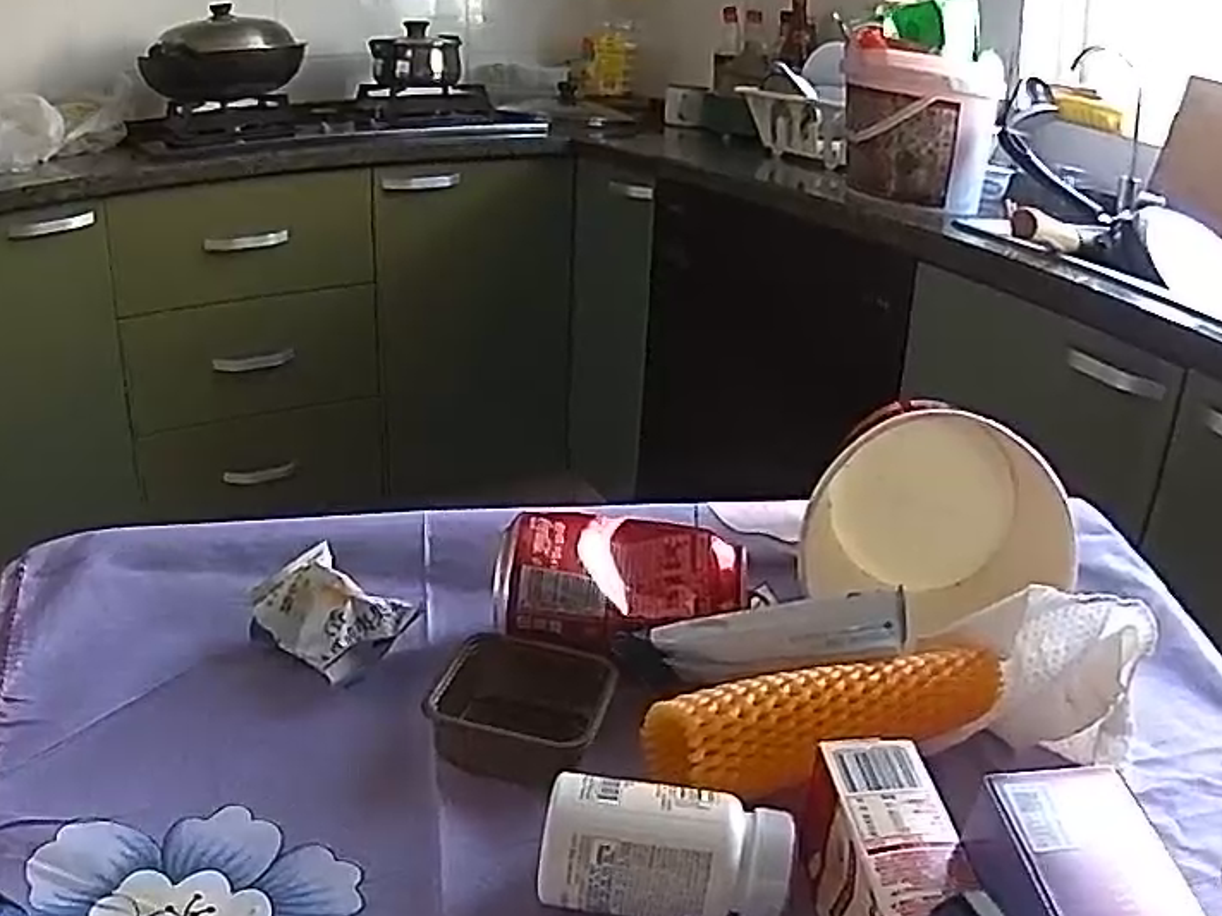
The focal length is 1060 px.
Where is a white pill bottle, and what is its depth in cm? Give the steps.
Position in the image: (659, 846)
Edges: (542, 837), (791, 872)
Size in pixels = √((791 − 542)² + (872 − 837)²) = 251 px
Real size ≈ 8.3 cm
Distance = focal length × real size / size in pixels = 1060 × 8.3 / 251 = 35.1 cm
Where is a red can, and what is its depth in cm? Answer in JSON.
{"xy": [616, 567], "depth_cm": 46.7}
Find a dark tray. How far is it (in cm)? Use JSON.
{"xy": [521, 705], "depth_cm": 44.4}
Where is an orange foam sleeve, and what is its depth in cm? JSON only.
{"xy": [822, 708], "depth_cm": 36.8}
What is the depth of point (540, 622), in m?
0.463
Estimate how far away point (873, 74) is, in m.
1.178
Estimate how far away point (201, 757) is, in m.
0.431
